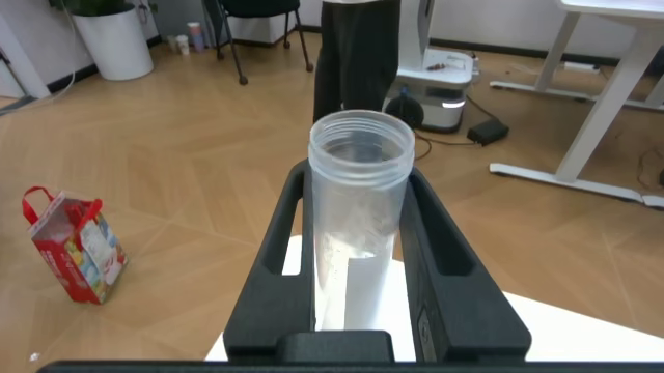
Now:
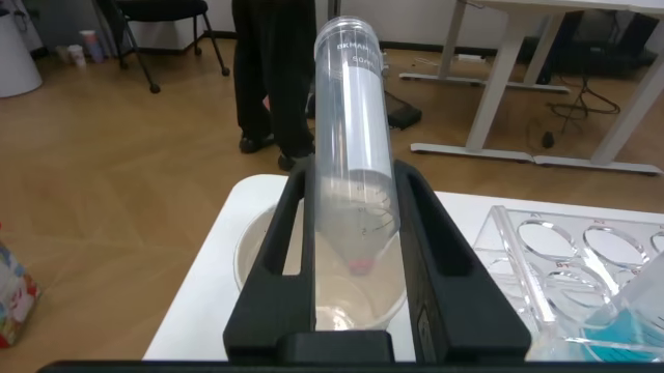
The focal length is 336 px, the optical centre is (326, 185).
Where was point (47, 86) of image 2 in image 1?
[156, 72]
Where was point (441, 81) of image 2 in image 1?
[538, 93]
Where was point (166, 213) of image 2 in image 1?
[237, 205]
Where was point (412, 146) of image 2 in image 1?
[491, 166]
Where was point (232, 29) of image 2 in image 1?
[319, 25]
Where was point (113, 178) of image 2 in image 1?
[197, 164]
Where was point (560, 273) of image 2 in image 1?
out of view
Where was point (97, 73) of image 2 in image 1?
[197, 61]
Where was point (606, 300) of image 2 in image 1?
out of view
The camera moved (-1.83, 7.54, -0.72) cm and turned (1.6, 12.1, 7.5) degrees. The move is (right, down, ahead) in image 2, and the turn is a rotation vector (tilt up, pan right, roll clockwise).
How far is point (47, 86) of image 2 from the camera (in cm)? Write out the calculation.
Match in image 1: (156, 72)
Lens distortion: small
Without the rotation = (156, 72) rotated by (-1.6, -12.1, -7.5) degrees = (41, 98)
Shift in y = 98 - 86 = 12 px
Pixels from centre = 98 - 185 = -87 px
Depth = (focal length * move down - pixels from centre * move ahead) / shift = (336 * 7.54 - (-87) * (-0.72)) / 12 = (2533.44 - 62.64) / 12 = 2470.8 / 12 = 205.9 cm
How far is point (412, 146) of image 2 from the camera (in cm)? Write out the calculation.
Match in image 1: (491, 166)
Lens distortion: small
Without the rotation = (491, 166) rotated by (-1.6, -12.1, -7.5) degrees = (407, 161)
Shift in y = 161 - 146 = 15 px
Pixels from centre = 161 - 185 = -24 px
Depth = (focal length * move down - pixels from centre * move ahead) / shift = (336 * 7.54 - (-24) * (-0.72)) / 15 = (2533.44 - 17.28) / 15 = 2516.16 / 15 = 167.7 cm
